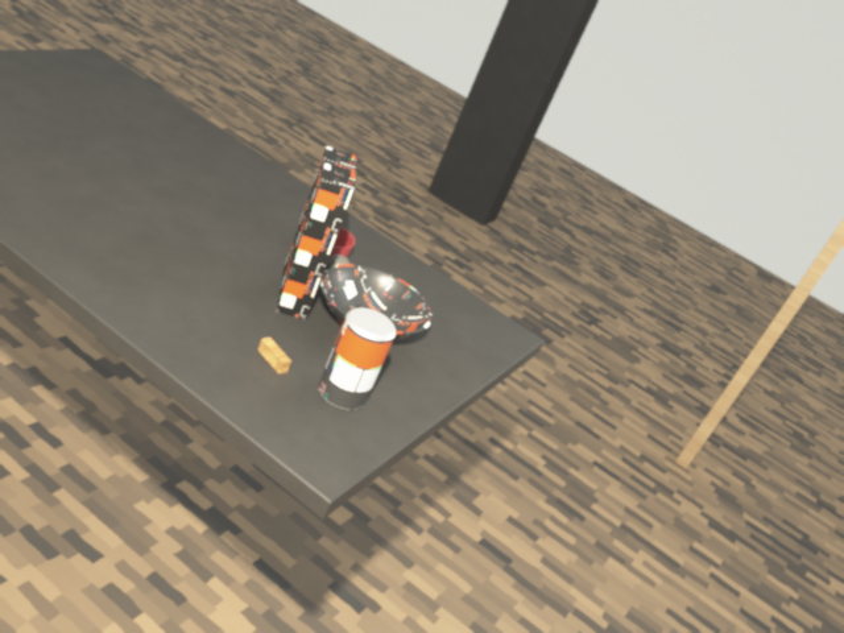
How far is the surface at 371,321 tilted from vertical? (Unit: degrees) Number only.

90

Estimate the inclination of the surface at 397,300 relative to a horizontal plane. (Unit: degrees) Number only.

47

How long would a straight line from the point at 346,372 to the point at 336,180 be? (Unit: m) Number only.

0.267

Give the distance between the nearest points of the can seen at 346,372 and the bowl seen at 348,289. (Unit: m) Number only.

0.079

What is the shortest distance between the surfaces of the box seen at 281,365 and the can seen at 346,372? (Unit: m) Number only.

0.045

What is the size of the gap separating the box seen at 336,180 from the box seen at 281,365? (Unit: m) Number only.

0.099

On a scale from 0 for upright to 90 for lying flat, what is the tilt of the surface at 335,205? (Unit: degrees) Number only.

0

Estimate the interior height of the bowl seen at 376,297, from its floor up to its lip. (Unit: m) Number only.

0.045

